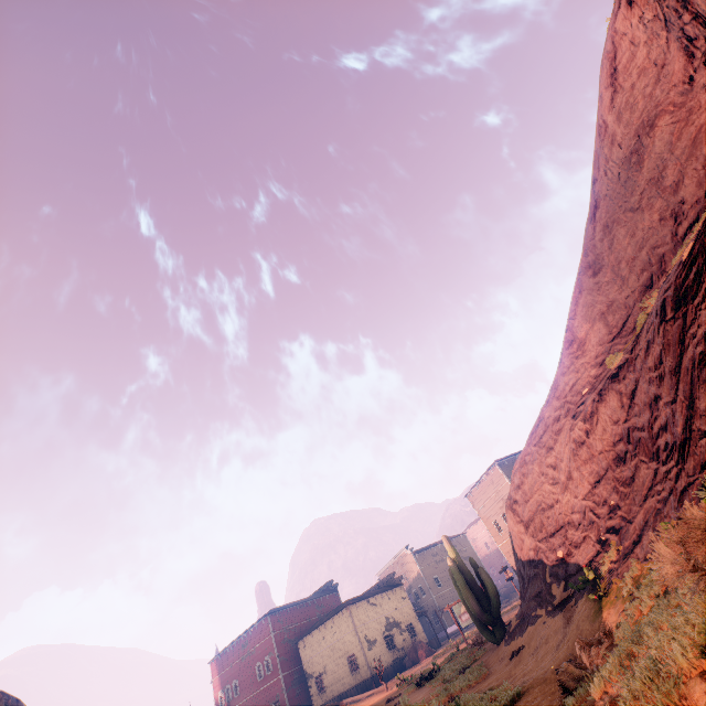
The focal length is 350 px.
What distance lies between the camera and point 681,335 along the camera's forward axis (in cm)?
710

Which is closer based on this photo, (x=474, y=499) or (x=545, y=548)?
(x=545, y=548)

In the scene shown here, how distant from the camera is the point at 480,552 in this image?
241 ft

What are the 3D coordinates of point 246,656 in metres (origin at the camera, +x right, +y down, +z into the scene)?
(-13.49, 38.50, 44.72)

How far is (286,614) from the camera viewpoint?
148 ft

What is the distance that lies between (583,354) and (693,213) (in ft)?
20.4

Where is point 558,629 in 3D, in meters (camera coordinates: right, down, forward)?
(5.16, 6.93, 8.85)

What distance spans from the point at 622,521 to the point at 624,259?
8561 millimetres

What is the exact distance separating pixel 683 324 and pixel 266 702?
55340 millimetres

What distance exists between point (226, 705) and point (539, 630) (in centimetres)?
5591

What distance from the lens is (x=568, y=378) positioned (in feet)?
47.8

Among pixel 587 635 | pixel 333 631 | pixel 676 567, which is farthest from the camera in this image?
pixel 333 631

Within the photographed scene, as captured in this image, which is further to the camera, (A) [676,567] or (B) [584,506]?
(B) [584,506]

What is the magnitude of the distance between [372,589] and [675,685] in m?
54.6

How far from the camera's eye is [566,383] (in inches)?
578

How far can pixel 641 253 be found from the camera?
11289 millimetres

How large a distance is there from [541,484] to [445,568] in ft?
172

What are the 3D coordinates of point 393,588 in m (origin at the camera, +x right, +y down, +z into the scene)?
(4.97, 29.06, 43.56)

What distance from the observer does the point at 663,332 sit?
7941 mm

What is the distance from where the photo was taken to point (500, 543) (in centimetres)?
3934

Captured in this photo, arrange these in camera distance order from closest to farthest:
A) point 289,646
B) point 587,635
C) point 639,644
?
point 639,644 < point 587,635 < point 289,646

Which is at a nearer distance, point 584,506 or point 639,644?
point 639,644

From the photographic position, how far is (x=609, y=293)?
13.1m
